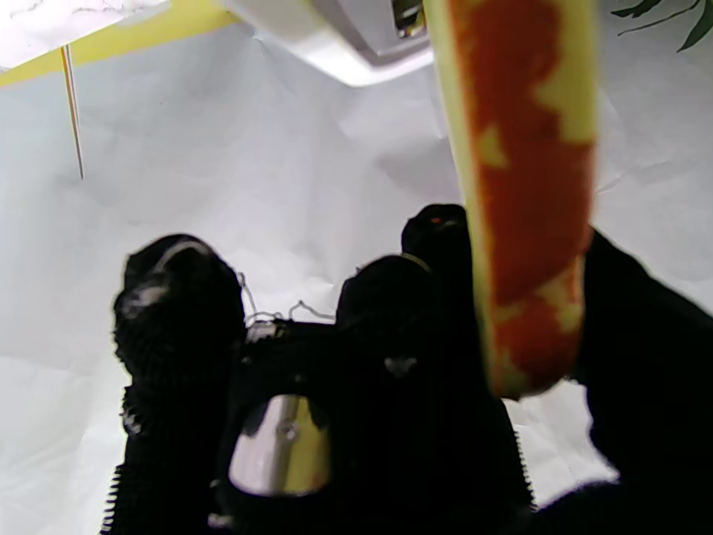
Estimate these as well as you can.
1. Camera distance of the surface at (388, 36)? In millimeters, please.
around 121 millimetres
2. Say how far the surface at (93, 86) is from the surface at (149, 53). In millimeters, please.
around 85 millimetres
3. Guess how far the surface at (186, 206) is from the lens. In millimeters, please.
around 601 millimetres
4. Between the surface at (610, 56) and the surface at (186, 206), what's the distance? In millimeters, please.
around 681 millimetres
